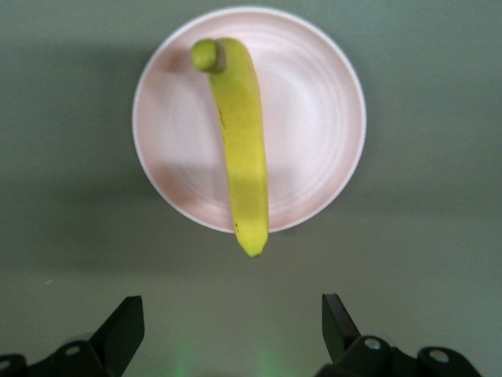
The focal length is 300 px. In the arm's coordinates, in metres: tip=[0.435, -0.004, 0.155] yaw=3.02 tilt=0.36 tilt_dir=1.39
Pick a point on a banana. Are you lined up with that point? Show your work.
Banana: pixel (223, 58)
Spot straight below the gripper: (240, 203)
Offset right in the picture ≈ -0.008 m
Offset up in the picture ≈ 0.113 m
Picture right, in the arm's axes = (cos(yaw), sin(yaw)) = (cos(3.02), sin(3.02)) = (-0.993, 0.121)
Picture up, in the arm's axes = (-sin(yaw), cos(yaw)) = (-0.121, -0.993)
Move = offset right · picture right + offset up · picture up = -0.008 · (-0.993, 0.121) + 0.113 · (-0.121, -0.993) = (-0.006, -0.113) m
Goal = tip + move = (0.435, -0.004) + (-0.006, -0.113) = (0.429, -0.117) m
Length of the move = √((-0.006)² + (-0.113)²) = 0.113 m
Lined up (within 0.02 m)? 0.113 ≥ 0.02, so no
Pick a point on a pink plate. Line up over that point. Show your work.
Pink plate: pixel (312, 98)
Spot straight below the gripper: (240, 203)
Offset right in the picture ≈ 0.061 m
Offset up in the picture ≈ 0.078 m
Picture right, in the arm's axes = (cos(yaw), sin(yaw)) = (cos(3.02), sin(3.02)) = (-0.993, 0.121)
Picture up, in the arm's axes = (-sin(yaw), cos(yaw)) = (-0.121, -0.993)
Move = offset right · picture right + offset up · picture up = 0.061 · (-0.993, 0.121) + 0.078 · (-0.121, -0.993) = (-0.070, -0.070) m
Goal = tip + move = (0.435, -0.004) + (-0.070, -0.070) = (0.365, -0.074) m
Length of the move = √((-0.070)² + (-0.070)²) = 0.099 m
Already lined up (within 0.02 m)? 0.099 ≥ 0.02, so no
